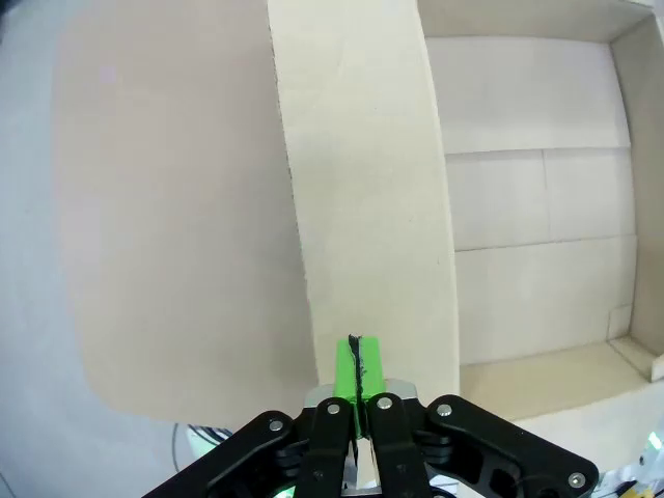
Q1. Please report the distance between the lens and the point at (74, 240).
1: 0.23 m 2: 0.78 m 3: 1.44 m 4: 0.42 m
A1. 4

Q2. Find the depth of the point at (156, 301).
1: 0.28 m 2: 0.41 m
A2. 2

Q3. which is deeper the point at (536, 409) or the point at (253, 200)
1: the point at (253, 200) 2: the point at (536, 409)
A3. 1

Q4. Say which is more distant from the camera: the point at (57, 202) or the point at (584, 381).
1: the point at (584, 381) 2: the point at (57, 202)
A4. 2

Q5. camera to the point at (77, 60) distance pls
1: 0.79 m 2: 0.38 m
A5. 2

